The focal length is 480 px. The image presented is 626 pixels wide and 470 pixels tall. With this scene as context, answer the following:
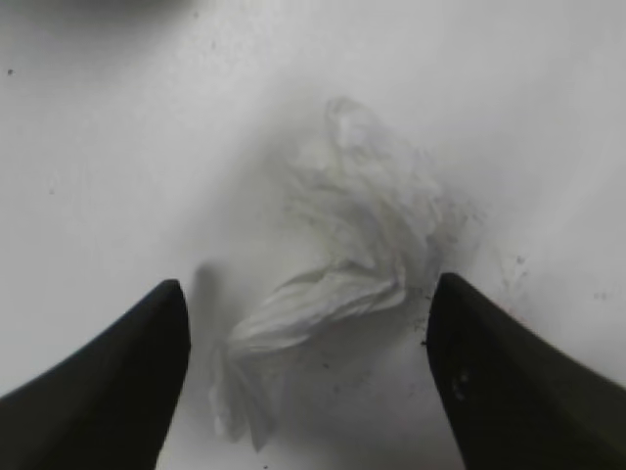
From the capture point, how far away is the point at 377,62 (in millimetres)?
126

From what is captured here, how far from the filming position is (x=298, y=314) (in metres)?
0.139

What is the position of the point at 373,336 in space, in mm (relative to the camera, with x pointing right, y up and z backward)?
(17, -35, -141)

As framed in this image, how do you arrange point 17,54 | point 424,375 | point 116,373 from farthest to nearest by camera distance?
point 424,375 → point 17,54 → point 116,373

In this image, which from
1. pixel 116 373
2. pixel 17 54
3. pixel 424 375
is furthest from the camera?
pixel 424 375

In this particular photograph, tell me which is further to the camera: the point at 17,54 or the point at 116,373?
the point at 17,54

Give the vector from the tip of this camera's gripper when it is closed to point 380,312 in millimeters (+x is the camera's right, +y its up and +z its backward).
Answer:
(20, -2, -18)

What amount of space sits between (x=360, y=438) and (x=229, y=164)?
9.4cm

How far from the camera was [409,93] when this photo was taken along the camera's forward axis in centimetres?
12.8

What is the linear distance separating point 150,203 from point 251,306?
0.041 metres

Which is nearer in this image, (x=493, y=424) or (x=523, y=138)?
(x=493, y=424)

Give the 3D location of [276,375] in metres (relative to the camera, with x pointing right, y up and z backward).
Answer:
(-0.011, -0.047, -0.142)

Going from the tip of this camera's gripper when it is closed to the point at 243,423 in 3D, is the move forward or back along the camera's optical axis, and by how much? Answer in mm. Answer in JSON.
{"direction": "forward", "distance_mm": 23}

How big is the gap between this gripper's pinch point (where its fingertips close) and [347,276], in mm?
21

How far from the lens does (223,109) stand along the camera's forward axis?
0.128m

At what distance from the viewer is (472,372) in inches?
3.73

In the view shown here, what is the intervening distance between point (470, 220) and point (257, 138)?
6.3 centimetres

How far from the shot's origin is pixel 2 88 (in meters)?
0.127

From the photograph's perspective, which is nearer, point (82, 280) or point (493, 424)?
point (493, 424)

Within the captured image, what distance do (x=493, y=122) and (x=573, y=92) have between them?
0.022 metres

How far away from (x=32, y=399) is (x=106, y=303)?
0.069 metres

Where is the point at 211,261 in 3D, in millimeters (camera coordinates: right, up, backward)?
(-29, -13, -136)

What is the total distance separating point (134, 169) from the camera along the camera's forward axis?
0.131 meters

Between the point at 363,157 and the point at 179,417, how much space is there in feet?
0.314

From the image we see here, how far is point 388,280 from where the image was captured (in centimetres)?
13.7

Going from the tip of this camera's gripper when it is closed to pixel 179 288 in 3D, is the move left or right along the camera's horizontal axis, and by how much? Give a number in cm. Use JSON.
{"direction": "left", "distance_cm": 3.1}

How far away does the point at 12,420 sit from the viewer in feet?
0.216
